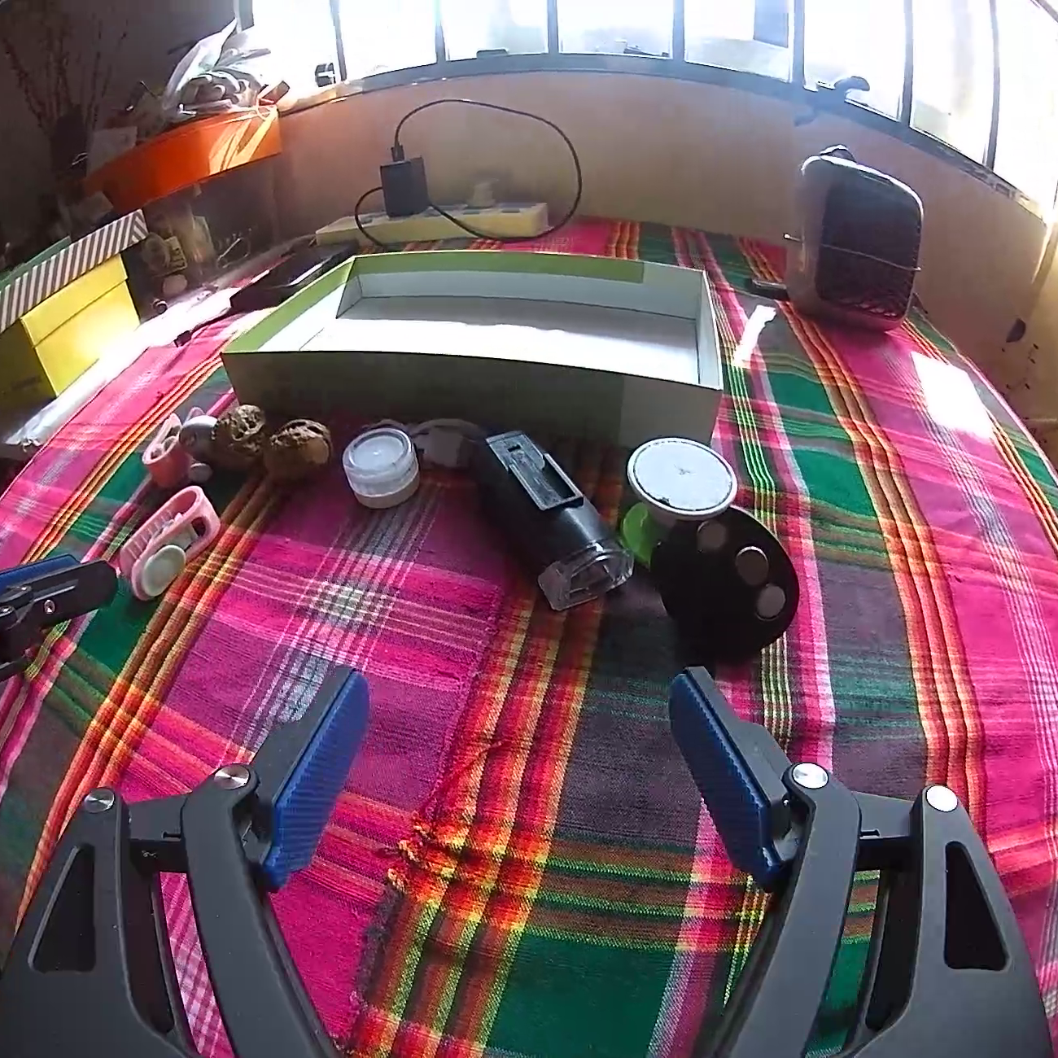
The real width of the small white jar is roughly 0.027 m.
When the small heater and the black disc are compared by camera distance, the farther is the small heater.
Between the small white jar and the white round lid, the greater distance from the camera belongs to the small white jar.
